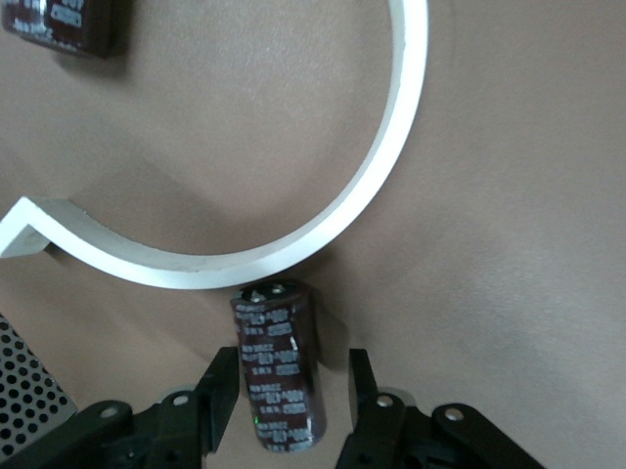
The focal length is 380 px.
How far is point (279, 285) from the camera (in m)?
0.151
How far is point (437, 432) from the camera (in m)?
0.105
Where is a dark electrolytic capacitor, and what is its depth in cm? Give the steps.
Pixel: (279, 376)
Opposite edges: (269, 280), (296, 451)
Size in pixels = √((296 - 269)² + (451 - 280)²) = 173 px
Actual size ≈ 6.6 cm
Depth = focal length × actual size / size in pixels = 380 × 6.6 / 173 = 14.5 cm
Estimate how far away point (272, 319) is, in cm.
13.8
